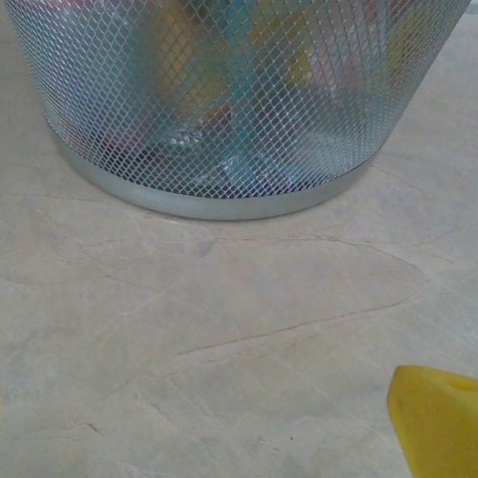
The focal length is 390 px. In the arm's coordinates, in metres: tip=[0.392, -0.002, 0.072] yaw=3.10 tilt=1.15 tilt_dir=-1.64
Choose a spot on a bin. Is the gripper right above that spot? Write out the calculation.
Bin: at (200, 109)
Spot straight below the gripper: (186, 442)
Gap right in the image ≈ 0.004 m
Gap up in the image ≈ 0.100 m
Image right, in the arm's axes = (cos(yaw), sin(yaw)) = (cos(3.10), sin(3.10)) = (-0.999, 0.042)
Image up, in the arm's axes = (-sin(yaw), cos(yaw)) = (-0.042, -0.999)
Move = gap right × image right + gap up × image up = 0.004 × (-0.999, 0.042) + 0.100 × (-0.042, -0.999) = (-0.008, -0.100) m
Target = tip + move = (0.392, -0.002) + (-0.008, -0.100) = (0.384, -0.102) m
Distance to move = √((-0.008)² + (-0.100)²) = 0.100 m
Lined up (within 0.02 m)? 0.100 ≥ 0.02, so no
